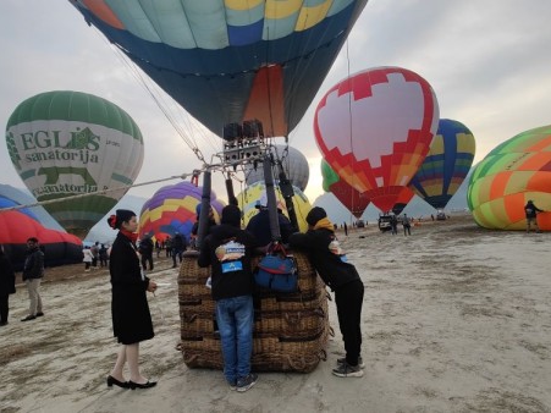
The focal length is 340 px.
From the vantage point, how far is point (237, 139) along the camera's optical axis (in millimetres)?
4465

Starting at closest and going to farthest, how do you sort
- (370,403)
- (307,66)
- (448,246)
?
(370,403), (307,66), (448,246)

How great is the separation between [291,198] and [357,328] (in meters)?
1.76

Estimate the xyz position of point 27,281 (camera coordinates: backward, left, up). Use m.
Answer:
(-6.71, 5.00, -1.51)

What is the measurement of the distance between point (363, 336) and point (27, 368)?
3.88 metres

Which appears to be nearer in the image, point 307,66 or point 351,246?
point 307,66

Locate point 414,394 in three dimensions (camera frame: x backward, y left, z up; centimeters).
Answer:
(-264, -106, -143)

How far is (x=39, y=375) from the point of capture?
3.55 metres

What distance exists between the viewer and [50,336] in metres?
5.11

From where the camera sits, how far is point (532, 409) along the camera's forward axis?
2.35 meters

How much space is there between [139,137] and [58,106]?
4.76 meters

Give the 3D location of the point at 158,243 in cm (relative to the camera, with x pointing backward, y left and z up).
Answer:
(-2394, 834, -264)

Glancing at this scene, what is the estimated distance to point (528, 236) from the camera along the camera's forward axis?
12111 millimetres

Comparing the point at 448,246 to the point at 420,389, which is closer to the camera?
the point at 420,389

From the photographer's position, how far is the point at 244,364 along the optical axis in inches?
118

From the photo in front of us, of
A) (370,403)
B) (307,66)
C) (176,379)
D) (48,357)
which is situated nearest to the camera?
(370,403)

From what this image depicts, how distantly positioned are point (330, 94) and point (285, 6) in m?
11.9

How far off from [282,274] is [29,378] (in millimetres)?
2954

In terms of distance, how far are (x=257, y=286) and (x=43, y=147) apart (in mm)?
18231

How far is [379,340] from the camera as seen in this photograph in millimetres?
3824

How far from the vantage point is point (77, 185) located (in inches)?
689

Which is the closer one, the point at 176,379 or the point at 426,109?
the point at 176,379

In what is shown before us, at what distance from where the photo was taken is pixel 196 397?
9.32 feet
